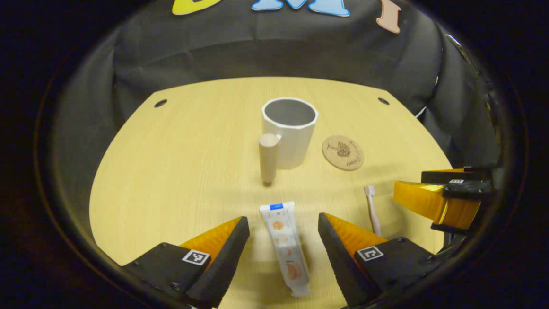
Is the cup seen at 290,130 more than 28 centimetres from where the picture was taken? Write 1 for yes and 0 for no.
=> 0
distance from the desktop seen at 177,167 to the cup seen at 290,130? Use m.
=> 0.23 metres or so.
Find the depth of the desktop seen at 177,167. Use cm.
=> 25 centimetres or so.
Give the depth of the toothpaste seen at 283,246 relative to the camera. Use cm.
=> About 17 centimetres from the camera.
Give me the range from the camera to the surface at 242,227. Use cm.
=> About 13 centimetres from the camera.
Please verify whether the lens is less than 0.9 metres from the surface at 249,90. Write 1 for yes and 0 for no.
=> 1
